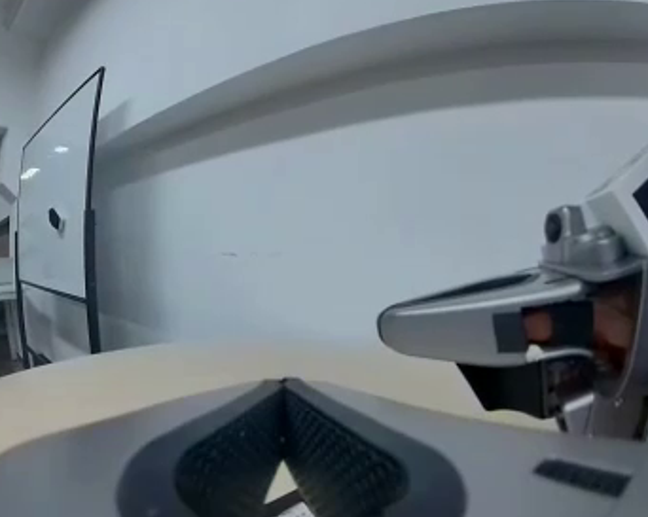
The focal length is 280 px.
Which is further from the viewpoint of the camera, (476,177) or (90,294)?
(90,294)

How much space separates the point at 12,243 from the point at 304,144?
10.736 ft

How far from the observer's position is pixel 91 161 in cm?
78.4

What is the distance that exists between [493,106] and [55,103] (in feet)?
8.18

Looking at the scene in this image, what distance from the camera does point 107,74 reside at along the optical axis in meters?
0.99

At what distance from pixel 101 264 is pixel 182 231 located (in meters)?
0.74

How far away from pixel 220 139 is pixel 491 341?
101.0cm

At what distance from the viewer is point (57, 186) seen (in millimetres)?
902

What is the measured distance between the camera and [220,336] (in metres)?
0.93

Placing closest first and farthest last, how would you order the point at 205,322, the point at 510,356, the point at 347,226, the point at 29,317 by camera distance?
1. the point at 510,356
2. the point at 347,226
3. the point at 205,322
4. the point at 29,317

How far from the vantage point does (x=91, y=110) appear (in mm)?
783

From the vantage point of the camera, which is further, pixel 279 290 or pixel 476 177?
pixel 279 290

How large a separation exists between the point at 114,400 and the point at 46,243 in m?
1.15

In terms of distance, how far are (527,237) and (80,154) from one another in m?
1.44

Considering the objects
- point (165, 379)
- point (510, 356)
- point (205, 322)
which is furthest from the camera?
point (205, 322)

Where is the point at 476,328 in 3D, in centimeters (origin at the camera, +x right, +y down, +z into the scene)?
(6.7, 3.1, 12.1)

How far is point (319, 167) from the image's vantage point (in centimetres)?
77.3

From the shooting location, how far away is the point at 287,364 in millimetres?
610

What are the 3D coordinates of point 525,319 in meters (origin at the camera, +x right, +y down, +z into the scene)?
(0.085, 0.026, 0.110)

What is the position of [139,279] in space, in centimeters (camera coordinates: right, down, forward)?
(-82.7, 10.4, 111.9)

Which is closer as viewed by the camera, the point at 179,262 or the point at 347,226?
the point at 347,226

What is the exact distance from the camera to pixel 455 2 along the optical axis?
46.2 centimetres

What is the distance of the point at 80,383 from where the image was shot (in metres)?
0.42
